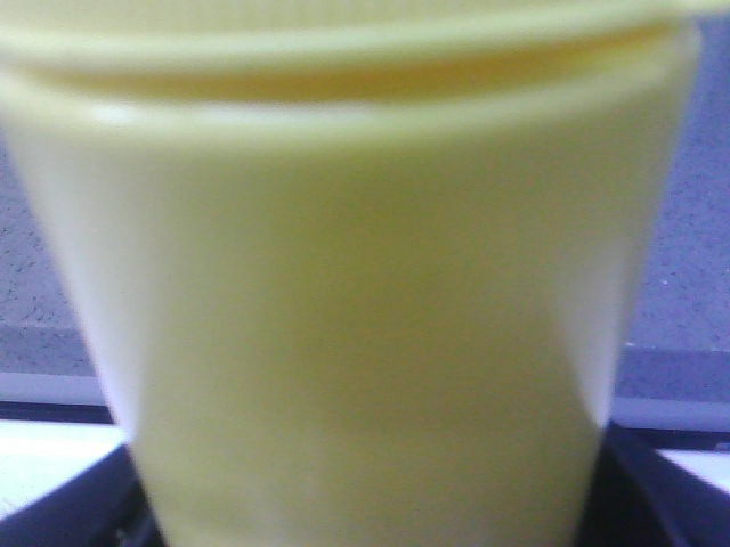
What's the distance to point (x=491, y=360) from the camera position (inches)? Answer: 2.8
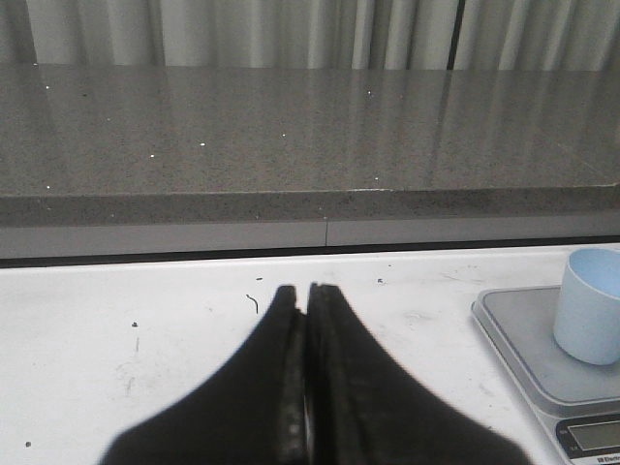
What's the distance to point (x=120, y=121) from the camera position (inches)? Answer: 29.9
